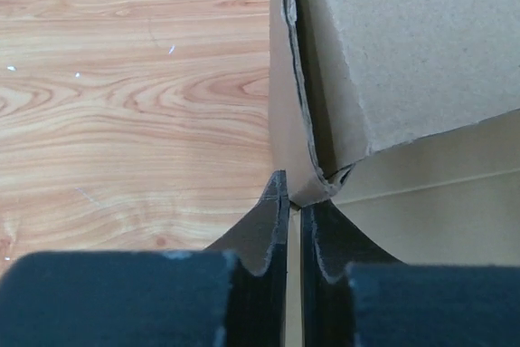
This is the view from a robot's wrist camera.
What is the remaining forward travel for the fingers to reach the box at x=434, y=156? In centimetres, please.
6.8 centimetres
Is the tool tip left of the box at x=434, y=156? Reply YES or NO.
YES
